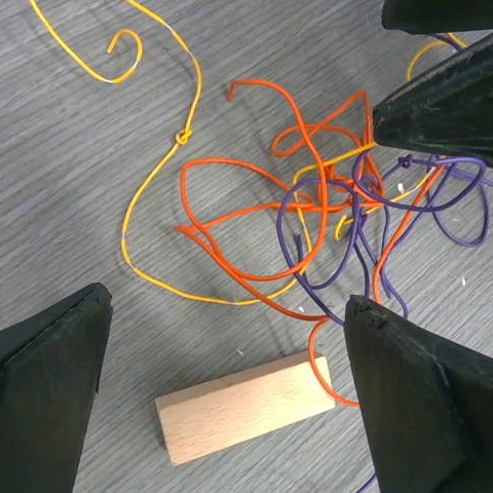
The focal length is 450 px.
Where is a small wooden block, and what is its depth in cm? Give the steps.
Location: (218, 413)
Endpoints: (163, 432), (316, 381)
Apparent size = sqrt((316 - 163)^2 + (432 - 381)^2) = 161 px
Actual size: about 6.8 cm
Distance = focal length * actual size / apparent size = 450 * 6.8 / 161 = 19.0 cm
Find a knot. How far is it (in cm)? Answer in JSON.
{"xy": [182, 138], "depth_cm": 18.9}
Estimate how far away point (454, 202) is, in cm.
22.8
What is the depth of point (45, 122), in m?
0.176
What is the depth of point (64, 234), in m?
0.177
